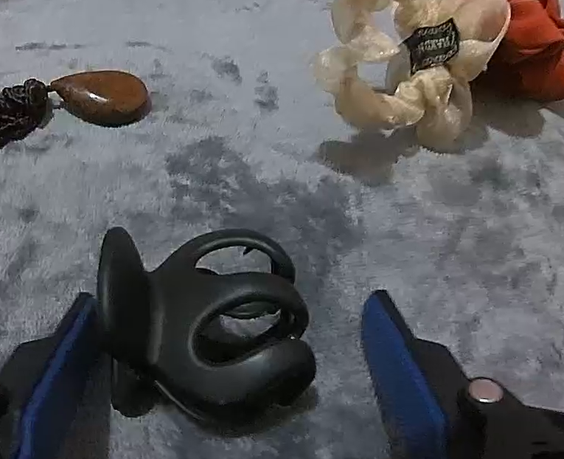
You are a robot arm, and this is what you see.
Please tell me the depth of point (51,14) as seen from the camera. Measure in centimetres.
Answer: Approximately 21.3 cm.
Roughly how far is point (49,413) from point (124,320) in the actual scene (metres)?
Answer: Approximately 0.027 m.
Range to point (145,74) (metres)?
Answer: Approximately 0.186 m.
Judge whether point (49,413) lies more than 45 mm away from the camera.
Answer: Yes.
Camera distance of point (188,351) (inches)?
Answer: Approximately 3.7 in.
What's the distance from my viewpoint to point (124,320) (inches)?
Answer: Approximately 3.6 in.
